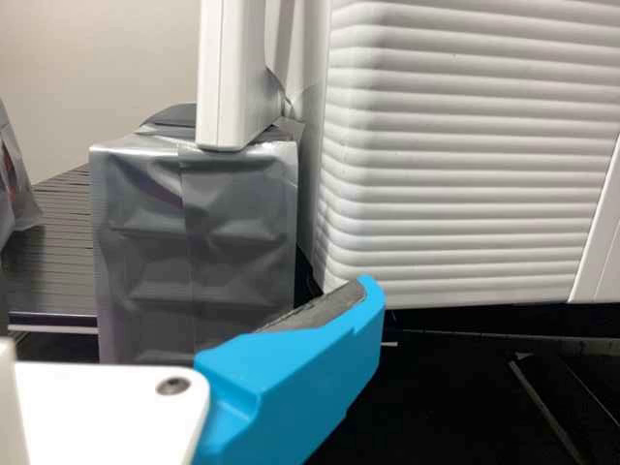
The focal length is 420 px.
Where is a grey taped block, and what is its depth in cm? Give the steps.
Location: (195, 252)
Edge pixels: (93, 238), (295, 230)
Apparent size = sqrt((295 - 93)**2 + (238 - 230)**2) = 202 px
Physical size ~ 9.9 cm
Distance from the camera = focal length * physical size / apparent size = 420 * 9.9 / 202 = 20.6 cm
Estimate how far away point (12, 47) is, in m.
0.861
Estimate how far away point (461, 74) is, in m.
0.168
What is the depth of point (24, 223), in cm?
39.5
